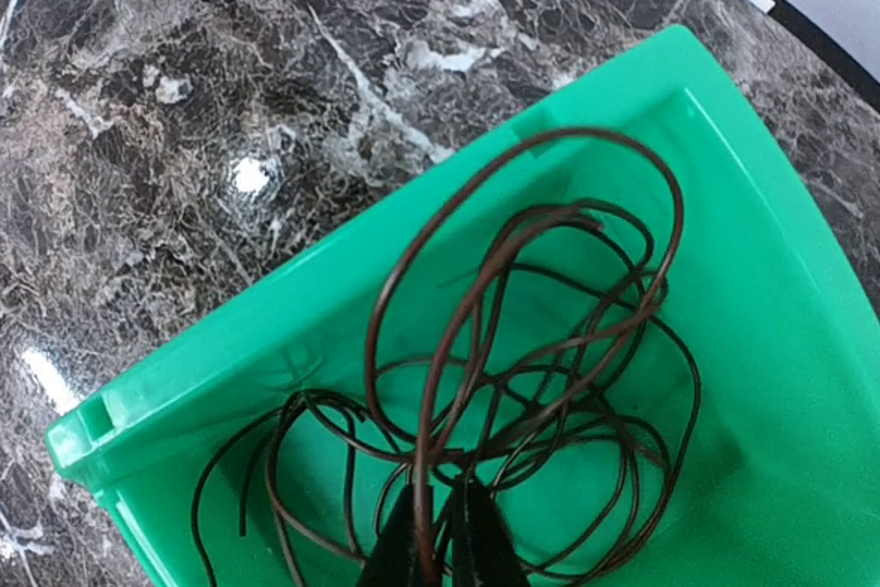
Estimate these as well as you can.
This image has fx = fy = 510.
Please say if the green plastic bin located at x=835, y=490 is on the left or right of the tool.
right
